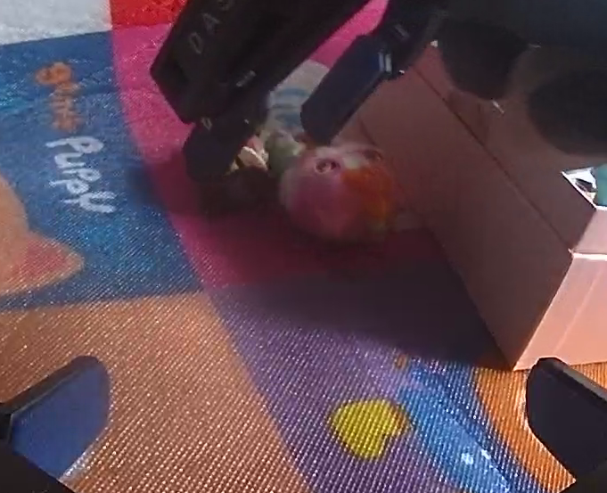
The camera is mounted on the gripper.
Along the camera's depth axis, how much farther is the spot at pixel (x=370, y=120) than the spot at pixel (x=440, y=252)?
roughly 7.6 centimeters
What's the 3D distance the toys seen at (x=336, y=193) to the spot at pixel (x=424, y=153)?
roughly 5.5 centimeters
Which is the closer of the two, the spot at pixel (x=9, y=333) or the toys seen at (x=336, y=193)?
the spot at pixel (x=9, y=333)
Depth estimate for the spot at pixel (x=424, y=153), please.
roughly 29.3 centimeters
